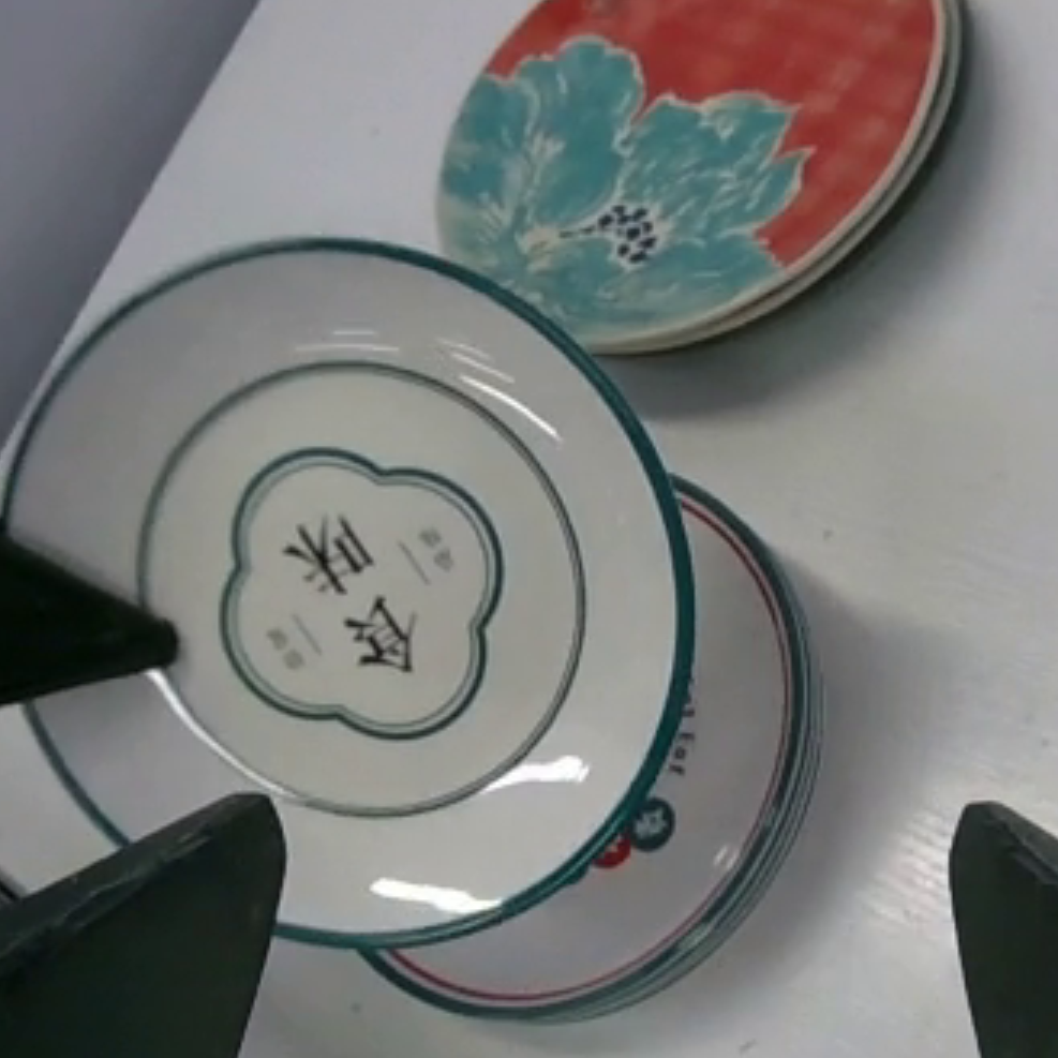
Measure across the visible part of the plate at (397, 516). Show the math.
Real span ≈ 19.1 cm
Edges: (308, 242), (399, 944)
Span in pixels = √((399 − 308)² + (944 − 242)²) = 708 px
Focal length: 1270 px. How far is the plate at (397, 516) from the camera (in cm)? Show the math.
Distance from the camera = focal length × real span ÷ span in pixels = 1270 × 19.1 ÷ 708 = 34.3 cm
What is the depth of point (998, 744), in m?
0.40
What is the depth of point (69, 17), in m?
0.70
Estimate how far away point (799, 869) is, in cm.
41.5
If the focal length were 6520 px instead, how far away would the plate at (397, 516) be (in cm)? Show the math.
Distance from the camera = focal length × real span ÷ span in pixels = 6520 × 19.1 ÷ 708 = 175.9 cm
